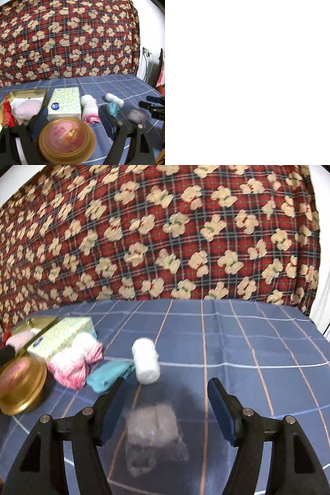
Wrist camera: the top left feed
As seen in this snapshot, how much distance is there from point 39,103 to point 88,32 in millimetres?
464

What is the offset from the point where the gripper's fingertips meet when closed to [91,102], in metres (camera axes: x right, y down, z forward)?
(0.044, 0.016, 0.095)

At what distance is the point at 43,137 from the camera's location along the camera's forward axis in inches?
4.07

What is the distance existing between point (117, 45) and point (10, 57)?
29.18 inches

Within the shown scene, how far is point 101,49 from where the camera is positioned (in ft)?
1.617

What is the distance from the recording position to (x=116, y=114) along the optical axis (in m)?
0.206

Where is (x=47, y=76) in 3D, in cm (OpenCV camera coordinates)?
(-22.2, -4.3, 45.7)

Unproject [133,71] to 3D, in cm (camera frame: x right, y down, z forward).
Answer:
(48.8, -10.9, 61.4)

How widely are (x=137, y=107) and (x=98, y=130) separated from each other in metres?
0.198

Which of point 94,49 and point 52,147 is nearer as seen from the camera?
point 52,147

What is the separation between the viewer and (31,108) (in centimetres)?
15.2

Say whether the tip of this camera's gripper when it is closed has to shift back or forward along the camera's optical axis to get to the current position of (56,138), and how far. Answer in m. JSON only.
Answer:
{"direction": "back", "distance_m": 0.020}

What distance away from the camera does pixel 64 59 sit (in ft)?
1.448

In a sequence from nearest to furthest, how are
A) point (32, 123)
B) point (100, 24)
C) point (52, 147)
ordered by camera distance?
point (32, 123)
point (52, 147)
point (100, 24)

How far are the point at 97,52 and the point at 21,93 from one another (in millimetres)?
502

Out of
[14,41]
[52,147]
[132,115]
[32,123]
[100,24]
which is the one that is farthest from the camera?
[100,24]

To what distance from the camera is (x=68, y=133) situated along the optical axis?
120 millimetres

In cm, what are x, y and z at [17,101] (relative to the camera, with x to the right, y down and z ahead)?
(-27.7, 7.8, 24.0)

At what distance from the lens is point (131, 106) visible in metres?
0.260

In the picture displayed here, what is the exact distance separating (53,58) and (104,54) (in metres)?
0.343

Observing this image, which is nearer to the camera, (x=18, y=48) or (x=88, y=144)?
(x=88, y=144)

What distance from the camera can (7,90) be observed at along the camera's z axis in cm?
33.6

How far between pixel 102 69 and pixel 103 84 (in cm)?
16.5

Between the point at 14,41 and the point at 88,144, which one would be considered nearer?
the point at 88,144

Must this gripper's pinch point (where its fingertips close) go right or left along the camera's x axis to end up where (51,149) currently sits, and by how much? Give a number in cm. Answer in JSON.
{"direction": "left", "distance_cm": 3.0}

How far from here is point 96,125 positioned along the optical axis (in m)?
0.192

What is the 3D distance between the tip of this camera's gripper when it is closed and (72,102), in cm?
7.8
